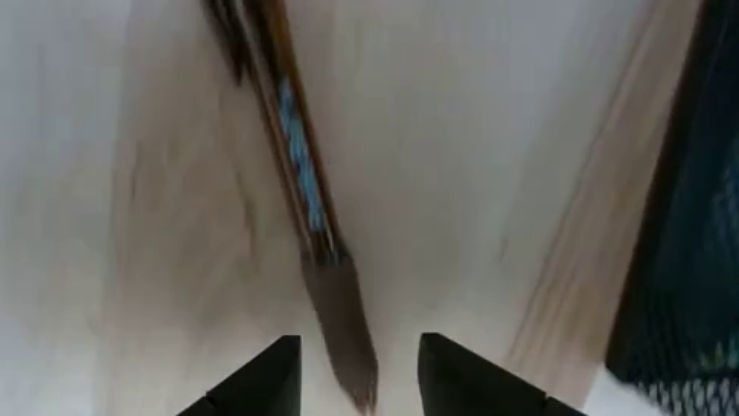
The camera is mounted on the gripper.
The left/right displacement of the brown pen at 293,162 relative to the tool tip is 1.5 cm to the left.
